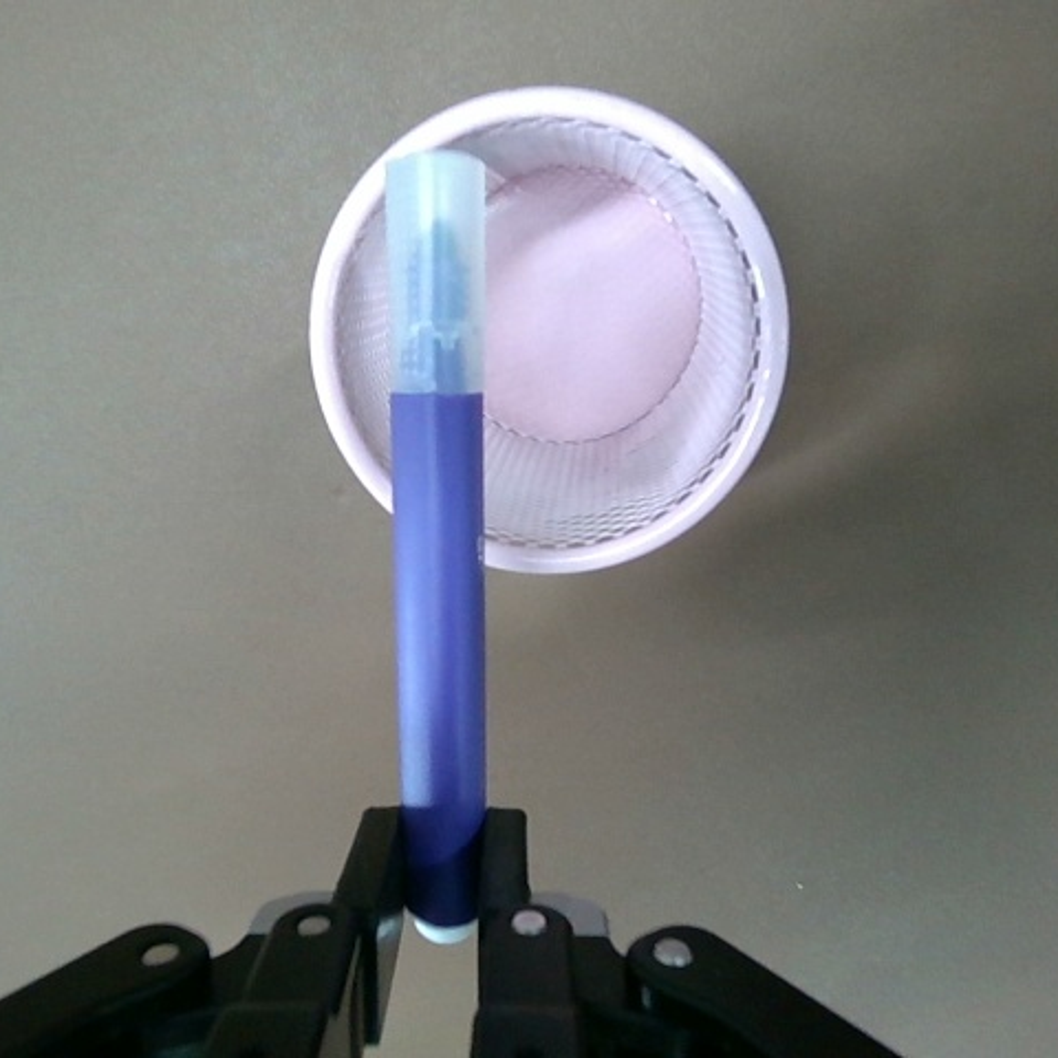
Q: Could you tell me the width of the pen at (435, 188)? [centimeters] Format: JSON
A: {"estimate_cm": 1.4}
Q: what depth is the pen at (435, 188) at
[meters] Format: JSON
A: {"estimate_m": 0.125}
